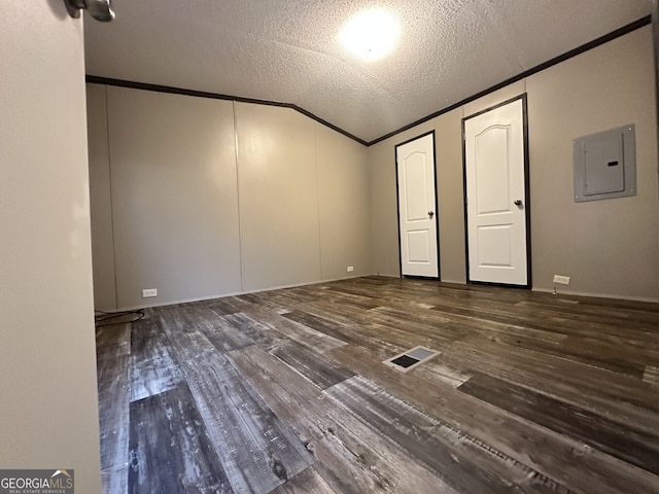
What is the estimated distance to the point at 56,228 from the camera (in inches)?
16.7

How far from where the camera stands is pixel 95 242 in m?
2.80

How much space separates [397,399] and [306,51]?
125 inches

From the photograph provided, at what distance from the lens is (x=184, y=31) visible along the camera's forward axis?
7.96 feet

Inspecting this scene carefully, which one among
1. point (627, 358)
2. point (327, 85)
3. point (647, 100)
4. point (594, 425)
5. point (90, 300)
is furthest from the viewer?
point (327, 85)

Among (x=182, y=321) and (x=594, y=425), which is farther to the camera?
(x=182, y=321)

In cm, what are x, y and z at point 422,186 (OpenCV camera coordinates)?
(137, -89, 405)

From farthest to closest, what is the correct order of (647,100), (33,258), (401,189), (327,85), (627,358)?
1. (401,189)
2. (327,85)
3. (647,100)
4. (627,358)
5. (33,258)

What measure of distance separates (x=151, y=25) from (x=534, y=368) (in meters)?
3.62

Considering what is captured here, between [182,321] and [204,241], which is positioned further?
[204,241]

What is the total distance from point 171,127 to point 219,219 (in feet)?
3.84

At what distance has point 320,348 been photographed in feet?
5.37

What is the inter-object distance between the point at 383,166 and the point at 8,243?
4725 millimetres

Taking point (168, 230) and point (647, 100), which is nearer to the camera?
point (647, 100)

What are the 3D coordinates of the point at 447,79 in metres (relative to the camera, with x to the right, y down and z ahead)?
(1.34, -1.91, 3.14)

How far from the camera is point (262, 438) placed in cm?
90

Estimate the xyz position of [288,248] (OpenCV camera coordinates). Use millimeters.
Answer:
(-586, 22, 3969)

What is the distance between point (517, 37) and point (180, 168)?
3.66 metres

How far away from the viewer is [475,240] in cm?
345

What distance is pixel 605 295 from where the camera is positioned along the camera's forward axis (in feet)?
8.24

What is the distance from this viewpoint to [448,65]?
9.61 feet

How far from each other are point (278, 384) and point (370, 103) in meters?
3.71

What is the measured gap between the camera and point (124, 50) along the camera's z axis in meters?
2.59
